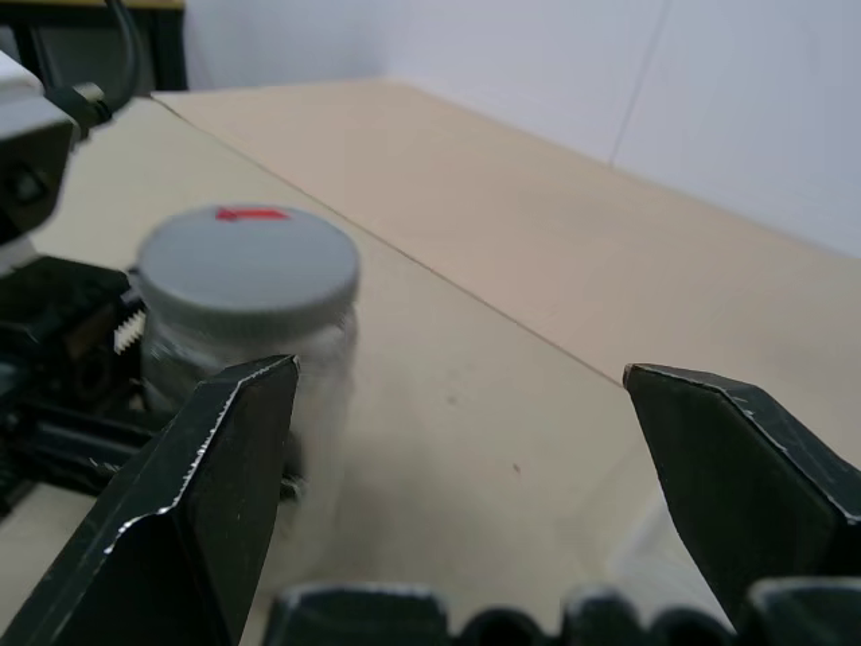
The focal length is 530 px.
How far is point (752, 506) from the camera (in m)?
0.07
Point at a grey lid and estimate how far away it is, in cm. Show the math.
Location: (252, 272)
Opposite edges: (139, 272), (358, 272)
Span in pixels = 358 - 139 = 219 px
Actual span ≈ 4.8 cm
Depth = focal length * actual span / span in pixels = 530 * 4.8 / 219 = 11.6 cm
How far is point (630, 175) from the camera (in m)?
0.67
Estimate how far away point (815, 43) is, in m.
0.50
